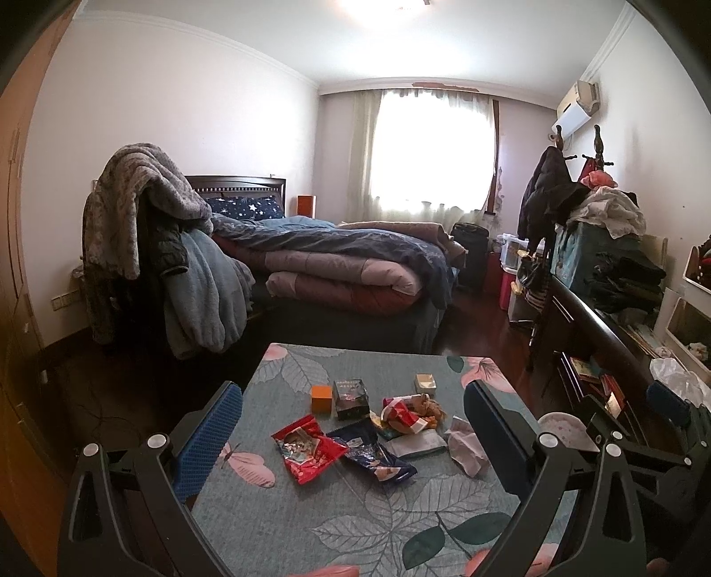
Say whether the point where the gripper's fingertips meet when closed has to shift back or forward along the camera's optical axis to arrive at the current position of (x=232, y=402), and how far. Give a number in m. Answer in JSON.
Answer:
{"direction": "back", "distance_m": 0.033}

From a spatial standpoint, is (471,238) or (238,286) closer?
(238,286)

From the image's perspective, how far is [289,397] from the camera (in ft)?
1.591

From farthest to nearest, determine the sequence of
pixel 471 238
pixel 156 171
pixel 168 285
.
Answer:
pixel 471 238
pixel 168 285
pixel 156 171

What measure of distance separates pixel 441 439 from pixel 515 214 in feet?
10.507

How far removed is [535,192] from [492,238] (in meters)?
1.599

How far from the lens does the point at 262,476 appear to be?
12.33 inches

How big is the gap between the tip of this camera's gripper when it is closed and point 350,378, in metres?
0.443

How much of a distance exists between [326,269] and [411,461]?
0.668 metres

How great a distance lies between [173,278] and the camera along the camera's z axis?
0.614 meters

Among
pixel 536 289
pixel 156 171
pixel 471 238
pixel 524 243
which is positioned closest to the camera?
pixel 156 171

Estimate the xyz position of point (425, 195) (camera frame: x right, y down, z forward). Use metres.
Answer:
(0.912, -1.331, 3.077)

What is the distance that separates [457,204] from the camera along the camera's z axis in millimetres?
2958

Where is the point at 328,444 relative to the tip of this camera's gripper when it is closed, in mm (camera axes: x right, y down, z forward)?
(-34, 169, 224)

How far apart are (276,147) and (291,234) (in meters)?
2.501

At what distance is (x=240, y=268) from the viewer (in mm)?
890

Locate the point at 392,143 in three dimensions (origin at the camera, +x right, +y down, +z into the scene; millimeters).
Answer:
(520, -2047, 3009)

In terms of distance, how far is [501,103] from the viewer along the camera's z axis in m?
2.276

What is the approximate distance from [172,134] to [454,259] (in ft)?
7.773

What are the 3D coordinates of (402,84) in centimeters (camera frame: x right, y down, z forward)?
(65.1, -282.5, 261.6)

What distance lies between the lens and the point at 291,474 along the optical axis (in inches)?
12.77

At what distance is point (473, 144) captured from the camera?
8.641 ft

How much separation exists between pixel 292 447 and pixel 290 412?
87 millimetres

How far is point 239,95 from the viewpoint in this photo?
6.640 ft

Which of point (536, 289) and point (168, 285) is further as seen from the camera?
point (536, 289)

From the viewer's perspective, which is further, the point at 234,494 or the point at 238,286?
the point at 238,286

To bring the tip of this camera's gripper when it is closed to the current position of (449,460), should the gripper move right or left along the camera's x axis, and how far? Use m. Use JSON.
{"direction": "right", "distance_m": 0.154}
